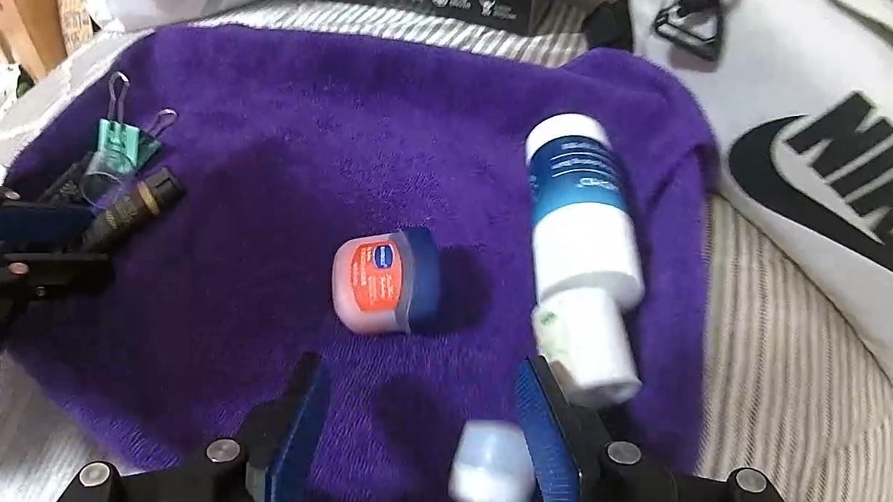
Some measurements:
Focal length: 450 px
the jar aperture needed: 0.036 m
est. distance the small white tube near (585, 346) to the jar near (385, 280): 0.065 m
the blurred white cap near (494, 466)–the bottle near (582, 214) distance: 0.082 m
